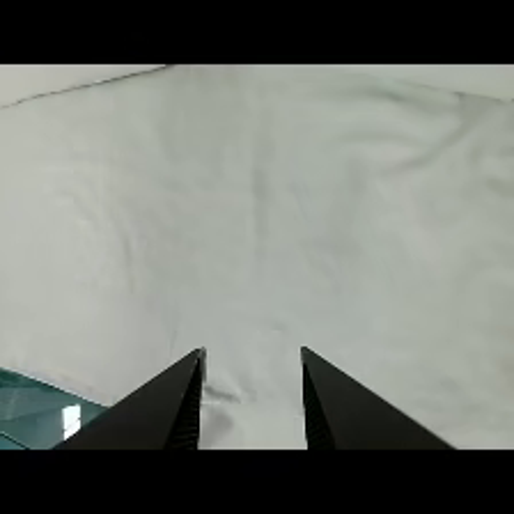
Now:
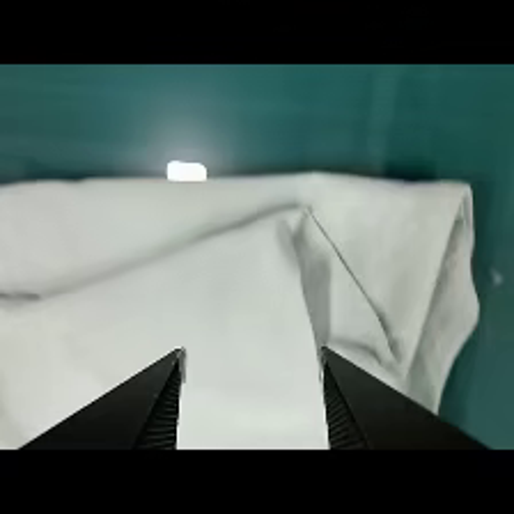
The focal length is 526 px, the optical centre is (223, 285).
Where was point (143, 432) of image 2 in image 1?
on the gripper
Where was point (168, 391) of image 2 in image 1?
on the gripper
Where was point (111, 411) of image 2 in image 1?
on the gripper
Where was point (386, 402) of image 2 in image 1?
on the gripper
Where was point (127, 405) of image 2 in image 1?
on the gripper
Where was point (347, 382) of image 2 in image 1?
on the gripper
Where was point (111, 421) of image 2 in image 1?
on the gripper
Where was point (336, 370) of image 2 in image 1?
on the gripper
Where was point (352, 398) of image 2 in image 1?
on the gripper
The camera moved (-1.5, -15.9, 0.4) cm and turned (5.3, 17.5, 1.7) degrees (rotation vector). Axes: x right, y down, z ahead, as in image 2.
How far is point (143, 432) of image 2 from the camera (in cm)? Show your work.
In image 1: it moves with the camera, so can't triangulate
Depth ~ 12.1 cm
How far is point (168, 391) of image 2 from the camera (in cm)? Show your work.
In image 1: it moves with the camera, so can't triangulate
Depth ~ 14.3 cm
